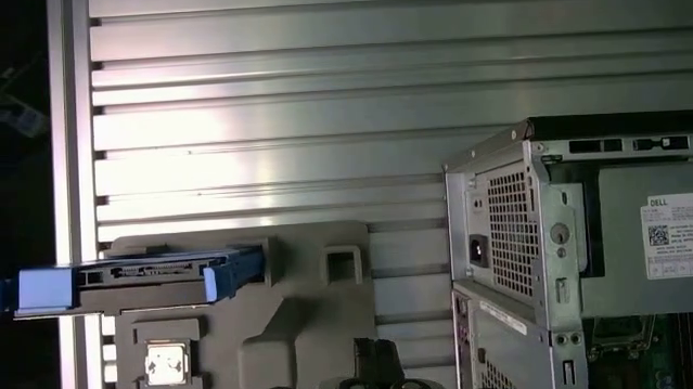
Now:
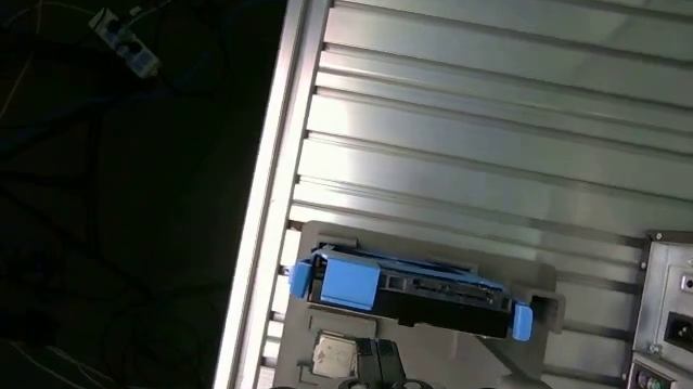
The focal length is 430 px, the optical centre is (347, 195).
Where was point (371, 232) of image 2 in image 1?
[179, 234]
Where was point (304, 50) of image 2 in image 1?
[75, 75]
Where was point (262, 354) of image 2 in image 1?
[104, 380]
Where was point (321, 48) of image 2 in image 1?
[93, 68]
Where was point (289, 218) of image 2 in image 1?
[98, 240]
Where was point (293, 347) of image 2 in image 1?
[127, 365]
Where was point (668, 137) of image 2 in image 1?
[443, 71]
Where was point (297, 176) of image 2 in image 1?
[99, 197]
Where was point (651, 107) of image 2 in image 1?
[420, 48]
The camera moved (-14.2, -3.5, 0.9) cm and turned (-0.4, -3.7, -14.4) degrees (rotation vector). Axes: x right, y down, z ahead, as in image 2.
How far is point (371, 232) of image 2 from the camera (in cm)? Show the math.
In image 1: (179, 234)
Lens distortion: small
With the camera's turn undone = (179, 234) rotated by (0.4, 3.7, 14.4) degrees = (206, 192)
Shift in x = 206 - 371 = -165 px
Pixels from centre = 206 - 347 = -141 px
Depth = (focal length × move right - pixels from centre × move ahead) / shift = (430 × (-14.2) - (-141) × 0.9) / (-165) = (-6106 - (-126.9)) / (-165) = -5979.1 / (-165) = 36.2 cm
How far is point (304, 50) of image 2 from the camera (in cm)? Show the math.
In image 1: (75, 75)
Lens distortion: small
With the camera's turn undone = (75, 75) rotated by (0.4, 3.7, 14.4) degrees = (148, 18)
Shift in x = 148 - 304 = -156 px
Pixels from centre = 148 - 347 = -199 px
Depth = (focal length × move right - pixels from centre × move ahead) / shift = (430 × (-14.2) - (-199) × 0.9) / (-156) = (-6106 - (-179.1)) / (-156) = -5926.9 / (-156) = 38.0 cm
